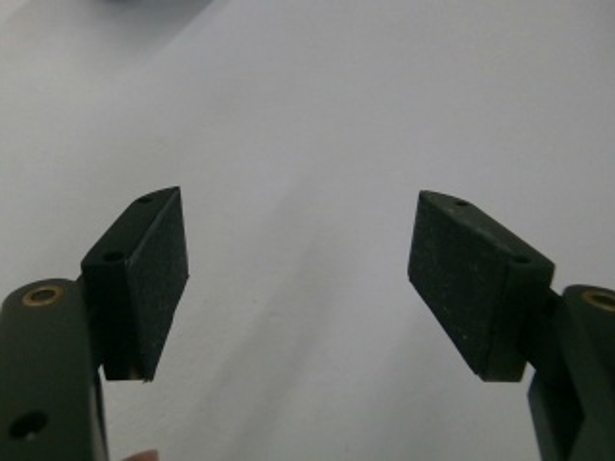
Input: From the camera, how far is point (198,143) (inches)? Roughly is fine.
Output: approximately 8in
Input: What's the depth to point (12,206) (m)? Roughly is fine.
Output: approximately 0.18m
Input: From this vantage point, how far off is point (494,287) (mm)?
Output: approximately 82mm
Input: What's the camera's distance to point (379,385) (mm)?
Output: approximately 159mm
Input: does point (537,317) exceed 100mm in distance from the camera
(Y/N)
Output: N
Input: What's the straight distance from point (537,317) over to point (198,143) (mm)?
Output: approximately 160mm
